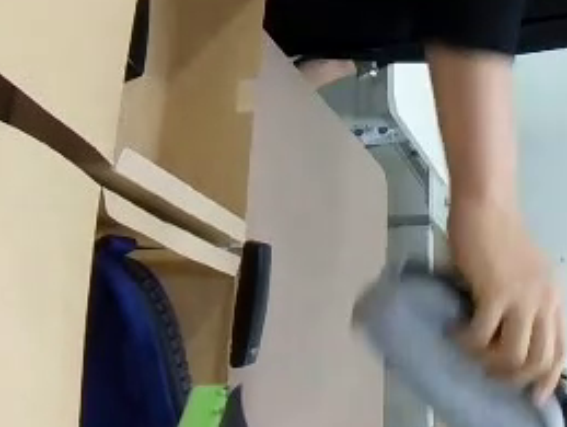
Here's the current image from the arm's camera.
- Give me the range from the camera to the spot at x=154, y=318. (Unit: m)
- 0.450 meters
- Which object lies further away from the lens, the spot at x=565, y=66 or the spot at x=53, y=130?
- the spot at x=565, y=66
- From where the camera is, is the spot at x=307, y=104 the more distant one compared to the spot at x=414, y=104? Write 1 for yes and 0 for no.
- 0
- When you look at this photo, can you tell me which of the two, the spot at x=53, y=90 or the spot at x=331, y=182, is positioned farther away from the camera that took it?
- the spot at x=331, y=182
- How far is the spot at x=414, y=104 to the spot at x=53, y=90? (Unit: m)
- 1.266 meters
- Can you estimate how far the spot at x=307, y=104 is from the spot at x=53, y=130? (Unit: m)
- 0.555 meters
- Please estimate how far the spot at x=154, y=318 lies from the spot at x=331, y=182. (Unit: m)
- 0.619 meters
